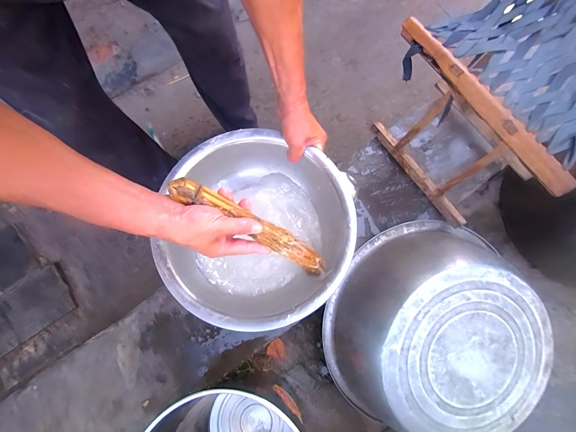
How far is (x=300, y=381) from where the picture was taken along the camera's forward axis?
2.357ft

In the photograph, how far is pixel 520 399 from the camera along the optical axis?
0.533 metres

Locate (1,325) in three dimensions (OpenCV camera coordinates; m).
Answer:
(-0.968, 0.371, 0.907)

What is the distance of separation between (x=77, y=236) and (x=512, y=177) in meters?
1.413

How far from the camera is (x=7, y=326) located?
909 millimetres

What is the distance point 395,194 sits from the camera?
0.667 metres

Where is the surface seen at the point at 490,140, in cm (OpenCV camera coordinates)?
(49.9, -18.5, 66.3)

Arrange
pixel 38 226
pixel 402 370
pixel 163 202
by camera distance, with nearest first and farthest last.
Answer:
pixel 163 202 < pixel 402 370 < pixel 38 226

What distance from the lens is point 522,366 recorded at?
20.90 inches

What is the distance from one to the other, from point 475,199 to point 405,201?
0.975ft

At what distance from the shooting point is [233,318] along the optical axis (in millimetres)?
402

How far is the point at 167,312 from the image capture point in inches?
24.81

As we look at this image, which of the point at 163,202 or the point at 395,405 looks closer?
the point at 163,202

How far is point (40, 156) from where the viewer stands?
0.241 meters

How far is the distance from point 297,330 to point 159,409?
1.178 feet

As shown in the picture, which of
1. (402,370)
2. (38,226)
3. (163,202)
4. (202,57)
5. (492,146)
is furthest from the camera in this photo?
(38,226)

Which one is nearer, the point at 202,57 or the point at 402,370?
the point at 402,370

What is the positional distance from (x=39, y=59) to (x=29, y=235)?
2.736 feet

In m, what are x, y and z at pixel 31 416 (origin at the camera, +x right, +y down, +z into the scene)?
(-0.577, 0.452, 0.605)

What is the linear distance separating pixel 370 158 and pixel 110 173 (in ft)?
1.907

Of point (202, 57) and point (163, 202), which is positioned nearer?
point (163, 202)

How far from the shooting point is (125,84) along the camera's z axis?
3.384ft

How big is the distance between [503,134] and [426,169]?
323 millimetres
